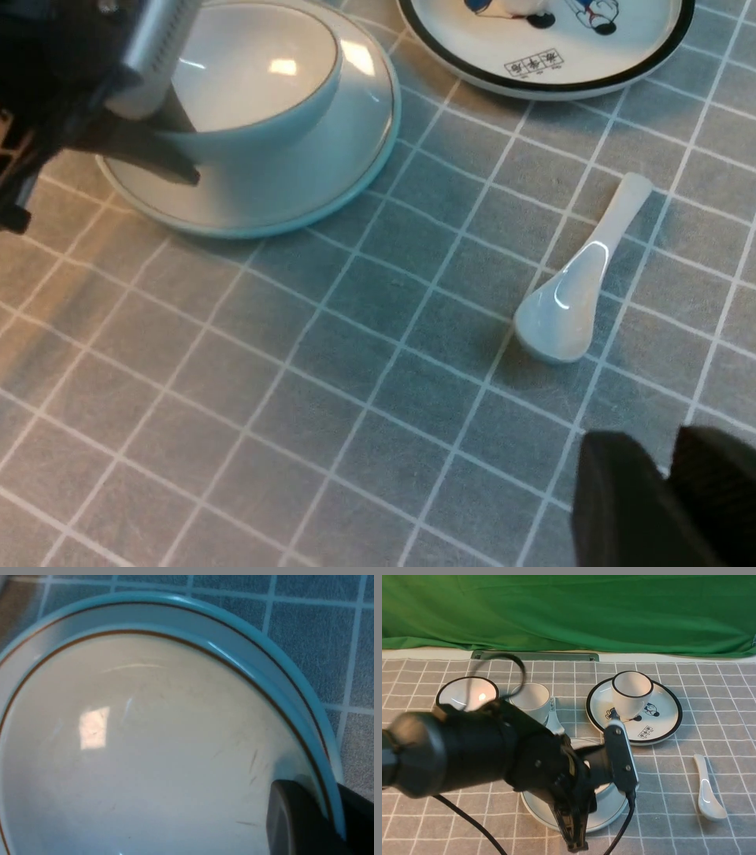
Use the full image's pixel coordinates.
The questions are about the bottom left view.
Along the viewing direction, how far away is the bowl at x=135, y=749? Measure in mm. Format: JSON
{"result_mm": 141}
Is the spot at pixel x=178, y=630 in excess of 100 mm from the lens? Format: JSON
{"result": true}
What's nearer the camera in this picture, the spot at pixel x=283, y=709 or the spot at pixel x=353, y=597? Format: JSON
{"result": "spot at pixel x=283, y=709"}
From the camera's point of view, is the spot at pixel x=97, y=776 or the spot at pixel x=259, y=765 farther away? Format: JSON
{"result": "spot at pixel x=97, y=776"}
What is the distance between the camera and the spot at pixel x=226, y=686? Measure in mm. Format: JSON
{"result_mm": 121}
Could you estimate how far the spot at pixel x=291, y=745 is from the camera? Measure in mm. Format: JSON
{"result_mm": 114}
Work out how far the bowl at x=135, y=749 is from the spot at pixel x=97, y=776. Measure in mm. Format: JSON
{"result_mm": 20}
